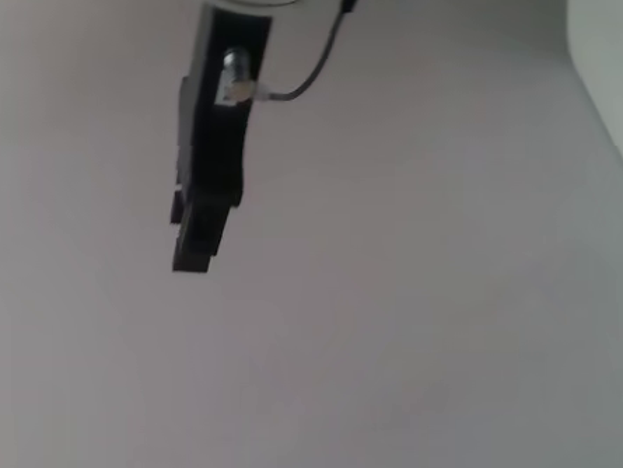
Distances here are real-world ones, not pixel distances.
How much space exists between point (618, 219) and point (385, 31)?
0.281 m

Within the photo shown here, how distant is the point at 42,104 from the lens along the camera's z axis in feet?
2.546

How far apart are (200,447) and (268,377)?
0.065 meters

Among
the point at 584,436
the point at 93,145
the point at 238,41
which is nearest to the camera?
the point at 238,41

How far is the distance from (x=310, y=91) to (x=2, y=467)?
393 millimetres

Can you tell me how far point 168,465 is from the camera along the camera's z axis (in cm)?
55.6

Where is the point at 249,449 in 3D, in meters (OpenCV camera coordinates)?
(-0.040, 0.140, 0.558)

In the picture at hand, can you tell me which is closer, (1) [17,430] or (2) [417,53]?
(1) [17,430]

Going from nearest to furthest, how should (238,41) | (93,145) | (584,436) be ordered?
(238,41)
(584,436)
(93,145)

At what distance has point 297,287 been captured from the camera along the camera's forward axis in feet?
2.067

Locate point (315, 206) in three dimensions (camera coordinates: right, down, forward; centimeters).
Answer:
(0.3, -2.2, 67.6)

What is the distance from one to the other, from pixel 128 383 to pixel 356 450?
0.544 ft

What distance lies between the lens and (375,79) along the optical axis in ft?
2.485

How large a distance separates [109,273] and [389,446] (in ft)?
0.823

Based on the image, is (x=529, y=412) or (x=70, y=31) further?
(x=70, y=31)

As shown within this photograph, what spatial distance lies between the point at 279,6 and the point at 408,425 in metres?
0.327

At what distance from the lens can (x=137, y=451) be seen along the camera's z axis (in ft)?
1.850

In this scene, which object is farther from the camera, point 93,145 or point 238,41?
point 93,145

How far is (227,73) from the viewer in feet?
1.102

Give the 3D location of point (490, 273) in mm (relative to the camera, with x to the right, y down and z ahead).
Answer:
(131, 29, 626)

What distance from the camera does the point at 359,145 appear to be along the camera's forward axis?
0.712 metres

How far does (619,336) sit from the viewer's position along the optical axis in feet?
1.928

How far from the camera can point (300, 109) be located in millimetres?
742
